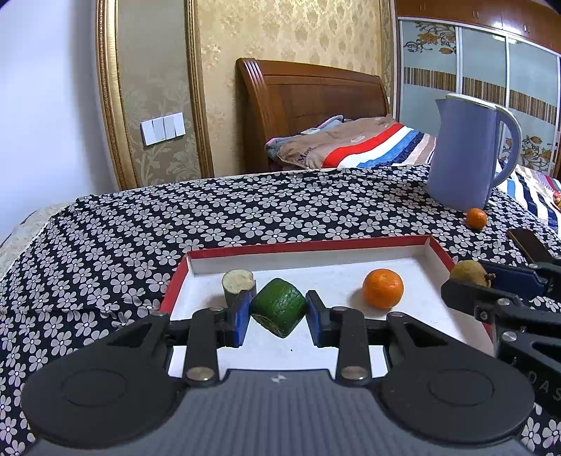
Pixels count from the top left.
Of the surface at x=62, y=173 and the surface at x=481, y=127, the more remote from the camera is the surface at x=62, y=173.
Of the surface at x=234, y=263 and the surface at x=418, y=37, the one farther from the camera is the surface at x=418, y=37.
The estimated depth of the surface at x=389, y=146 from the camera is 53.4 inches.
As for the surface at x=224, y=101 and the surface at x=409, y=209, the farther away is the surface at x=224, y=101.
